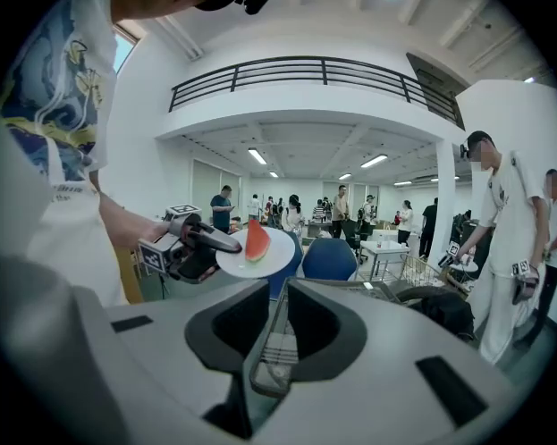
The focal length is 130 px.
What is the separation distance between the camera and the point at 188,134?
8.007 feet

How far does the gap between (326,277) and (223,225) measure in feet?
8.422

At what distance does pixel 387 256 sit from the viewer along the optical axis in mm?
1643

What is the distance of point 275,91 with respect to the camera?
1408mm

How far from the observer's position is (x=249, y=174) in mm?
5512

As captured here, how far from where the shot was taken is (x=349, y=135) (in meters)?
2.345

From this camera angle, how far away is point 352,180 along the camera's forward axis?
5187mm

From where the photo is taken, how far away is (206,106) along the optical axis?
1.587 m

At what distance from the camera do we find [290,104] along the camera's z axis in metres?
1.435

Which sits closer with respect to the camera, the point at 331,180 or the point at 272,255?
the point at 272,255

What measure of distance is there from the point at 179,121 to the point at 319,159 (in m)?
4.221

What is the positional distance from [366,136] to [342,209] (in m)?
1.859

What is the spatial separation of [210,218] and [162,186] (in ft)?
6.613

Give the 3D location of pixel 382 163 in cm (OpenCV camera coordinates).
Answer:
(345.0, -193.9, 355.6)

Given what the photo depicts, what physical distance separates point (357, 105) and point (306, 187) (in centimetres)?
403.3

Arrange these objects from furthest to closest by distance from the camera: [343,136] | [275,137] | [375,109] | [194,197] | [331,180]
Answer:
[331,180] > [194,197] > [275,137] > [343,136] > [375,109]

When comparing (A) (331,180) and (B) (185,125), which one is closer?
(B) (185,125)

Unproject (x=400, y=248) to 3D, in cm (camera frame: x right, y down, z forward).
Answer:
(183.8, 42.4, 161.6)

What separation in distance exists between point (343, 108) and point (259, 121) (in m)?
1.534

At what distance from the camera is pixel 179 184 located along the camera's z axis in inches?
110.02

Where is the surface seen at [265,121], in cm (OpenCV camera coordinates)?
(-24.1, -190.6, 214.4)

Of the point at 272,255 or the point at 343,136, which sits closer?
the point at 272,255

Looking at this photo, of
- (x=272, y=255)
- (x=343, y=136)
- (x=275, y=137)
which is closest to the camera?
(x=272, y=255)
